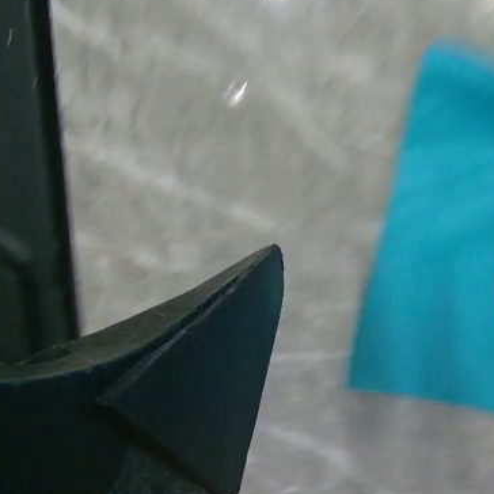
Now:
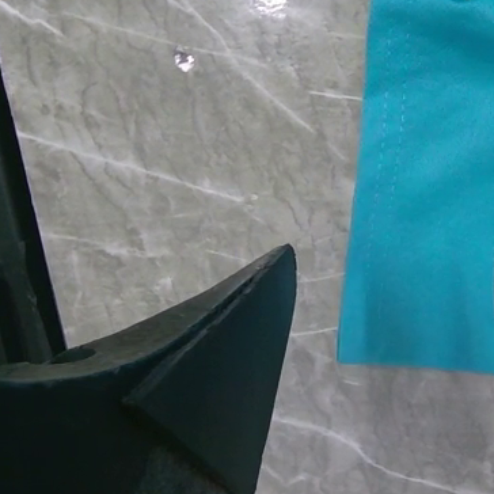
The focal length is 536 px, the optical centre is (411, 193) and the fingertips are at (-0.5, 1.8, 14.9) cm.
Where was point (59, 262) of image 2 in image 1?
[87, 266]
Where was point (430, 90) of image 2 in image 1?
[462, 149]
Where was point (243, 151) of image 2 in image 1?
[279, 182]
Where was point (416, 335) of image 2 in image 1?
[423, 367]
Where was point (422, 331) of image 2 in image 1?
[429, 364]
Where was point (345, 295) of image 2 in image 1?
[359, 326]
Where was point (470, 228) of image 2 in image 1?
[485, 276]
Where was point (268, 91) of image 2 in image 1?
[311, 129]
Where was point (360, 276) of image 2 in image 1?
[377, 310]
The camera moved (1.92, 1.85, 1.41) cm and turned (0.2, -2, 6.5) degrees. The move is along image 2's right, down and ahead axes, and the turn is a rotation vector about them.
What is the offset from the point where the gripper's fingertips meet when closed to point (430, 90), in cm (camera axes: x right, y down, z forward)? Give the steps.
Same point in image 1: (462, 149)
Lens distortion: small
Without the rotation = (462, 149) rotated by (-0.2, 2, -6.5) degrees = (476, 144)
Disparity in y = 144 − 90 = 54 px
Pixels from centre = 144 − 193 = -49 px
Depth = (focal length × move down − pixels from centre × move ahead) / disparity = (536 × 1.85 − (-49) × 1.41) / 54 = (991.6 − (-69.09)) / 54 = 1060.69 / 54 = 19.6 cm
Right of the camera = (x − centre x) × depth / focal length = (430 − 411) × 19.6 / 536 = 0.7 cm
Down from the camera = (y − centre y) × depth / focal length = (90 − 193) × 19.6 / 536 = -3.8 cm
Offset = (right, down, depth) − fingertips = (0.7, -3.8, 19.6) − (-0.5, 1.8, 14.9) = (1.2, -5.6, 4.7) cm
Would the fingertips close on that exact spot? no
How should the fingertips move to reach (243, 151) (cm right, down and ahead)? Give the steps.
Same point in image 1: (279, 182)
Lens distortion: small
Without the rotation = (279, 182) rotated by (-0.2, 2, -6.5) degrees = (298, 198)
Disparity in x = 298 − 243 = 55 px
Pixels from centre = 298 − 411 = -113 px
Depth = (focal length × move right − pixels from centre × move ahead) / disparity = (536 × 1.92 − (-113) × 1.41) / 55 = (1029.12 − (-159.33)) / 55 = 1188.45 / 55 = 21.6 cm
Right of the camera = (x − centre x) × depth / focal length = (243 − 411) × 21.6 / 536 = -6.8 cm
Down from the camera = (y − centre y) × depth / focal length = (151 − 193) × 21.6 / 536 = -1.7 cm
Offset = (right, down, depth) − fingertips = (-6.8, -1.7, 21.6) − (-0.5, 1.8, 14.9) = (-6.3, -3.5, 6.7) cm
Would the fingertips close on that exact spot? no
